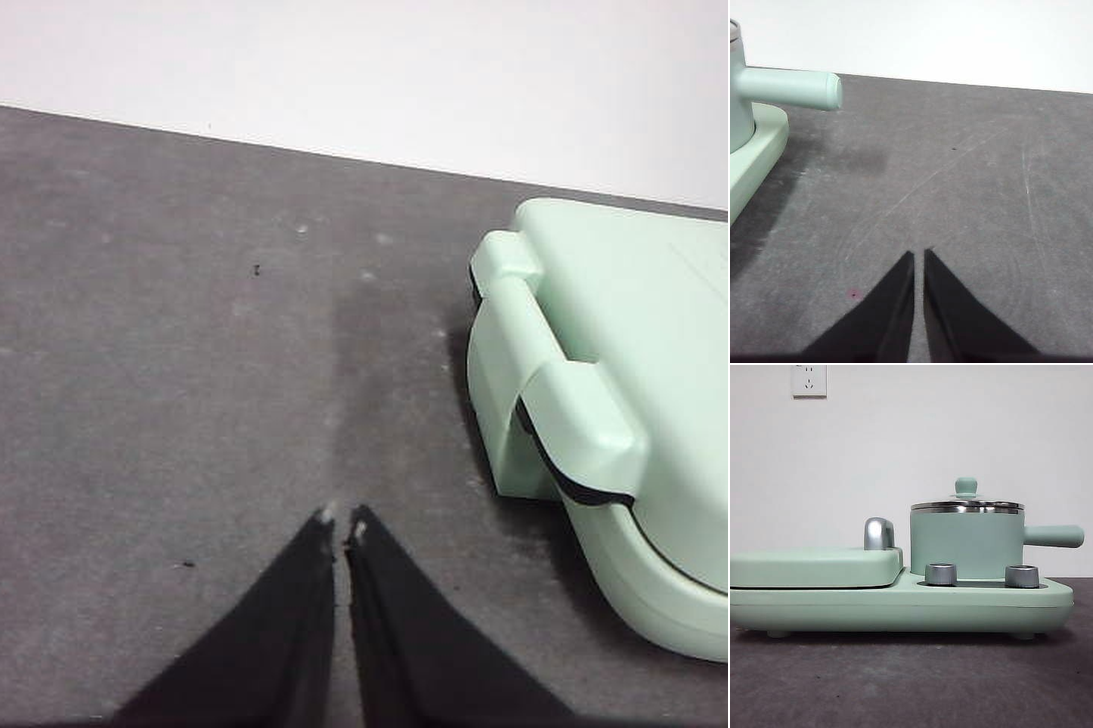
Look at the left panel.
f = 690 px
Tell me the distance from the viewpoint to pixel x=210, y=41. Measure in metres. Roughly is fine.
0.63
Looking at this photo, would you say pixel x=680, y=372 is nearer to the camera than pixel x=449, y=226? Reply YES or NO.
YES
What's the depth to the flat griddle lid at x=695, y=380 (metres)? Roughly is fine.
0.24
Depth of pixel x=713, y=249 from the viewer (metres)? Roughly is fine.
0.36
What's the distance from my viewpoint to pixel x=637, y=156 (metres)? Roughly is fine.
0.72
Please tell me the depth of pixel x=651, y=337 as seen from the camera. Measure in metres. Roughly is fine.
0.27
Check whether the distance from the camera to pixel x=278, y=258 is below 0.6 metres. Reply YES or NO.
YES
